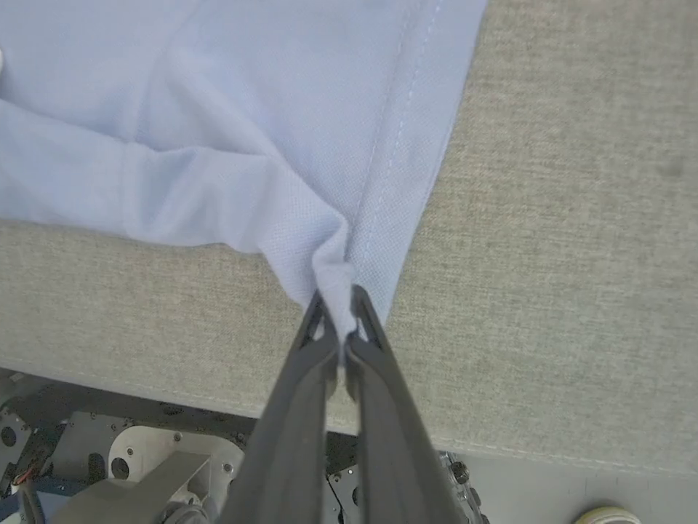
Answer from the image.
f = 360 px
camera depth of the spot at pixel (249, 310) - 13.1cm
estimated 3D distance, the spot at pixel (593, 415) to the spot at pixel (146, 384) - 16.6cm
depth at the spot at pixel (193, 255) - 13.1cm
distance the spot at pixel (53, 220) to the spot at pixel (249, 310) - 8.1cm
